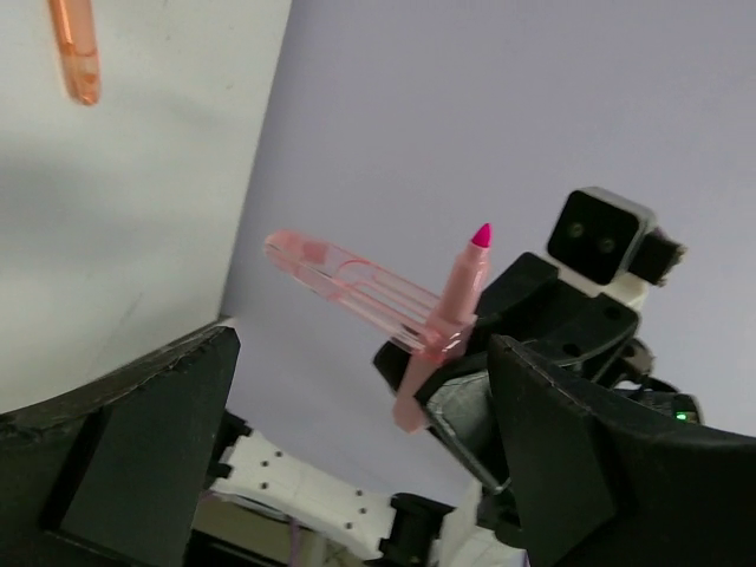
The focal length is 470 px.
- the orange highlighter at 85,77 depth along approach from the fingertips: 249mm
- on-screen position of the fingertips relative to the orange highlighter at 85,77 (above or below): below
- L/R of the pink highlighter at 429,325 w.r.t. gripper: right
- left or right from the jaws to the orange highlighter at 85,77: left
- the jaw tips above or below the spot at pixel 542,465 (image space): above
